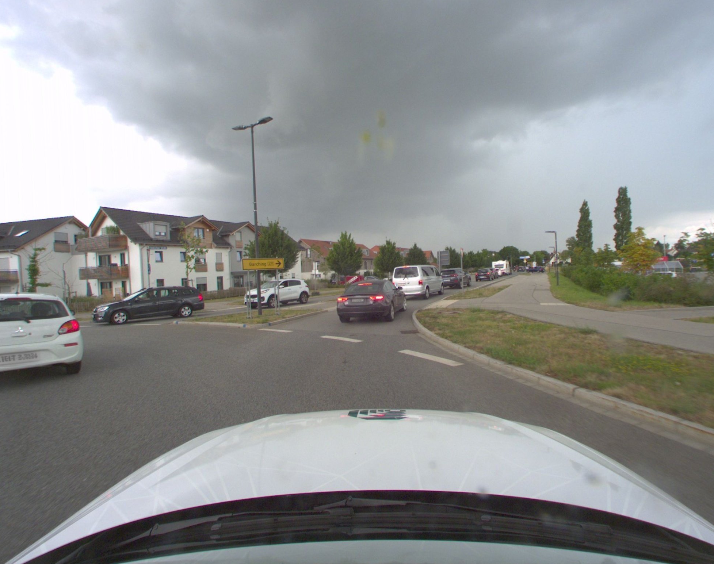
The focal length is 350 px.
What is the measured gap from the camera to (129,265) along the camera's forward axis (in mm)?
36644

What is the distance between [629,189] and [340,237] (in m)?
66.7

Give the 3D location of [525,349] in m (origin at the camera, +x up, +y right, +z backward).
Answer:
(-1.16, 2.96, -6.13)

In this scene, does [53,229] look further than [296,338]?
Yes

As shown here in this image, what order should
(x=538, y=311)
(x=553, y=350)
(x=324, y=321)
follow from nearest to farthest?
(x=553, y=350) → (x=538, y=311) → (x=324, y=321)

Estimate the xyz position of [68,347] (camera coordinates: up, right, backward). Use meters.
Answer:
(-1.03, -4.59, -5.89)

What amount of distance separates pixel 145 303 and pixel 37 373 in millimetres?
11137

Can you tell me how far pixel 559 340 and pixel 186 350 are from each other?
26.0 ft

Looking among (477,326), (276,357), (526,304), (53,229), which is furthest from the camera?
(53,229)

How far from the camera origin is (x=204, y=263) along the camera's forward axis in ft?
139

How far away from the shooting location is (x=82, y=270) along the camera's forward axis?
37.9 m

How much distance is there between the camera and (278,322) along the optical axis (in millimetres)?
12961

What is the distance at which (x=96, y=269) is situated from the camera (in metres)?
37.7

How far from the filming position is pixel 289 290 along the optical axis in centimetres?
2166

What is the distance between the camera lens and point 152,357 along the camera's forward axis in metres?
7.59

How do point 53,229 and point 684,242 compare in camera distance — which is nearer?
point 684,242

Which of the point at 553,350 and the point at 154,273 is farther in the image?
the point at 154,273

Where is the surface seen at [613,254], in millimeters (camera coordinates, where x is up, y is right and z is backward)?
(2987, 28762, -38369)

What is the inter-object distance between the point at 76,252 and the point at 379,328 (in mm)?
45648

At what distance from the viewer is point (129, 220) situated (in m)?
38.1

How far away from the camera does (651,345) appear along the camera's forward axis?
6.18m

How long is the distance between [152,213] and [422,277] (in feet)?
119

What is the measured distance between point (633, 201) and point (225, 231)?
7958cm
